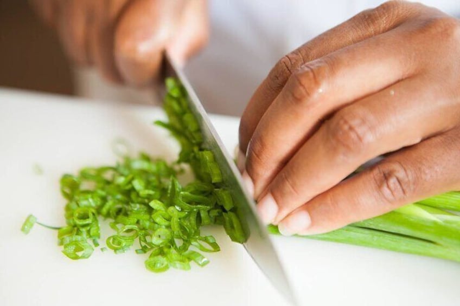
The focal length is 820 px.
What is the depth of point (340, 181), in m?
0.444
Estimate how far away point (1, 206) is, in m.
0.520
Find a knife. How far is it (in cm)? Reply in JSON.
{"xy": [237, 192], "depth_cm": 45.0}
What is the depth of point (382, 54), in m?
0.431
